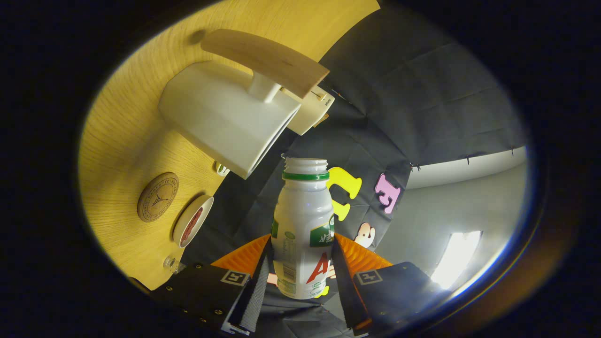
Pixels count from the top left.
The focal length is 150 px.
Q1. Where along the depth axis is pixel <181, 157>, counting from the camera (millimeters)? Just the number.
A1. 197

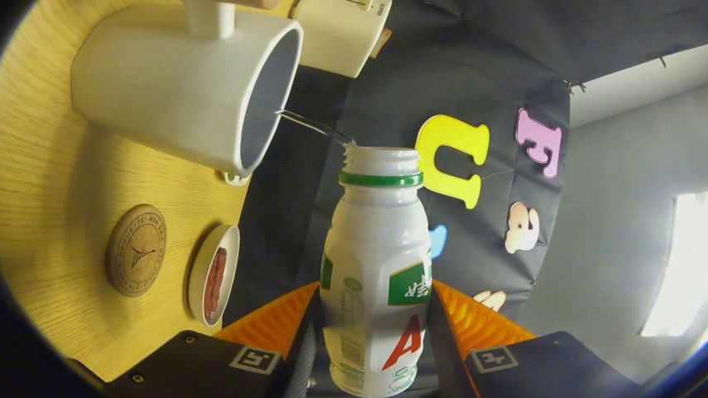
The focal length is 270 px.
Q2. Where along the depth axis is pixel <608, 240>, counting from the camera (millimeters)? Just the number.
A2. 1508

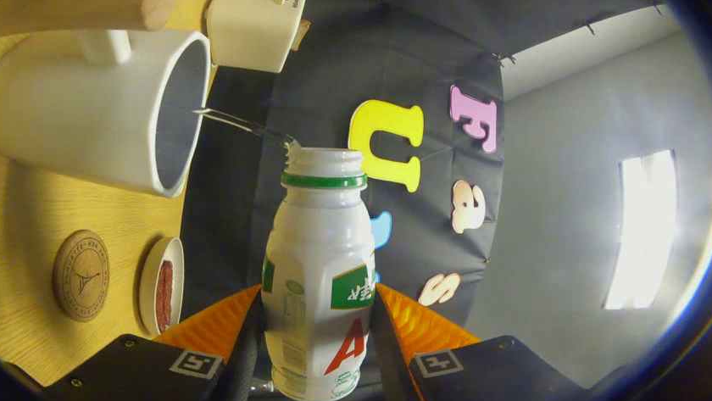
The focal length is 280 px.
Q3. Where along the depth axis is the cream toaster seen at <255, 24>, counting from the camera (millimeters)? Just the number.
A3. 416

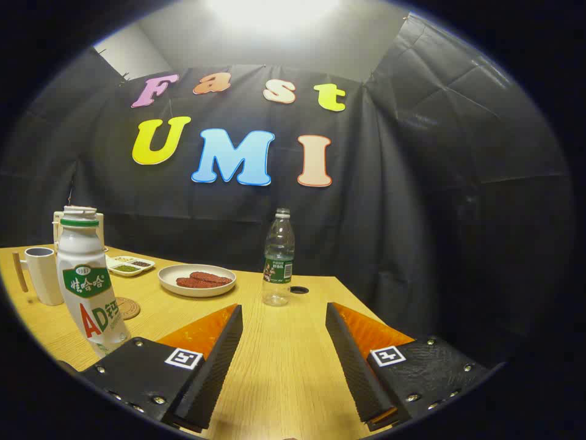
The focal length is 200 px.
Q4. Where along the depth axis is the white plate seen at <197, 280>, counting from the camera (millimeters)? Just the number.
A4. 461

